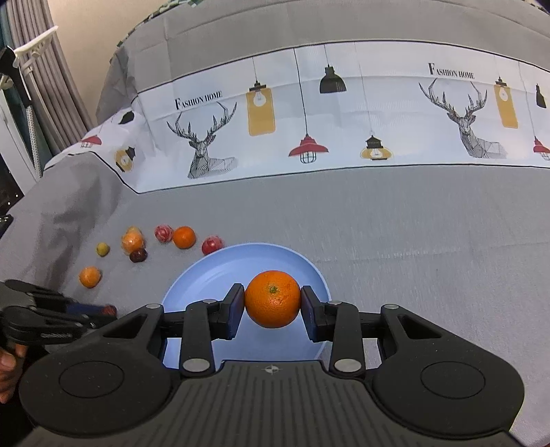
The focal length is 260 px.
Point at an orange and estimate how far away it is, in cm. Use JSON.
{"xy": [272, 295], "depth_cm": 13.0}
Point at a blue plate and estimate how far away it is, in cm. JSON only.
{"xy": [210, 276], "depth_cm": 32.8}
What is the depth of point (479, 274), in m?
0.238
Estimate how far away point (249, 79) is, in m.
0.522
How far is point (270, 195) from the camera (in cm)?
44.8
